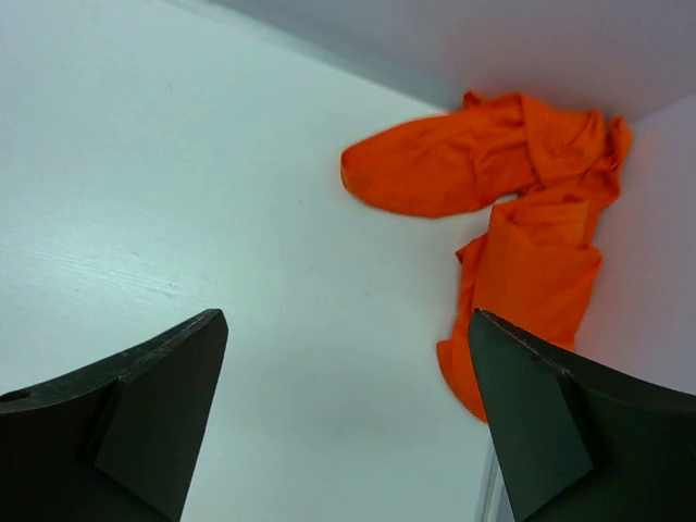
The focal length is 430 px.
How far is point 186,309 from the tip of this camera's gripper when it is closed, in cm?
31.1

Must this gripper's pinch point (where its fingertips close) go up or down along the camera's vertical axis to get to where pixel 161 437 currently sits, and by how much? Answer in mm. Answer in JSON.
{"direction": "down", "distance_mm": 21}

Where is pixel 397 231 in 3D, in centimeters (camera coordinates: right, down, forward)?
(6.0, -3.2, 48.4)

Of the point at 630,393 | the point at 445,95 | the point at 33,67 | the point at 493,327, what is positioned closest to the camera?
the point at 630,393

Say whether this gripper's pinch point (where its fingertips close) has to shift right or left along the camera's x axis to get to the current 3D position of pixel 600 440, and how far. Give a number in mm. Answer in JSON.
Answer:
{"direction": "right", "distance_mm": 42}

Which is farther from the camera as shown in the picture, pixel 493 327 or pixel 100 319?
pixel 100 319

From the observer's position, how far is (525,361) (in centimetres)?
10.0

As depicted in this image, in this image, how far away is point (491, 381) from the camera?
126 millimetres

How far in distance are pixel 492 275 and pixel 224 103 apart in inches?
13.13

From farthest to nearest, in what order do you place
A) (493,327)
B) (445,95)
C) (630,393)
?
(445,95), (493,327), (630,393)

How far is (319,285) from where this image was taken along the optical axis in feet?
1.488

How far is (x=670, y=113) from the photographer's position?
0.454m

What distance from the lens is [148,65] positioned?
1.460 ft

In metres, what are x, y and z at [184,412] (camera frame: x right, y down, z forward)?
(-0.043, 0.041, 0.113)

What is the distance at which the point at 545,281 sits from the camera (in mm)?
414

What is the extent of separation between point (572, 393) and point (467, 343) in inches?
15.39

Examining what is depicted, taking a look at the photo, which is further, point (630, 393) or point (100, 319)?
point (100, 319)

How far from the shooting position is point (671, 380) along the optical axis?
0.369m

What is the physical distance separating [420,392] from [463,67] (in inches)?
14.29

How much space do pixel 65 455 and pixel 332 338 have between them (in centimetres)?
38.5

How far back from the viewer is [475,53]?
0.454 meters

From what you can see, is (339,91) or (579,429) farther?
(339,91)

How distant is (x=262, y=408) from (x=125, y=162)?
0.280 meters

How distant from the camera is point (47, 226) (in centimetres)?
39.9

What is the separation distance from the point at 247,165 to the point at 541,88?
1.111 ft

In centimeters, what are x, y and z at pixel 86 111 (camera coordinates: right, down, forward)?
(-25.7, -14.7, 42.3)

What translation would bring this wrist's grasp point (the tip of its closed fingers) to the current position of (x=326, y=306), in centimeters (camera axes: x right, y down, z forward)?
(-1.8, 2.9, 30.3)
